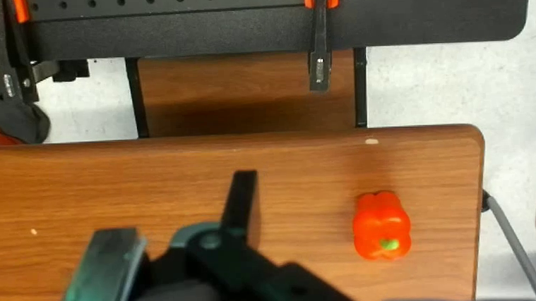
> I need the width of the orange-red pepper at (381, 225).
1.9 inches
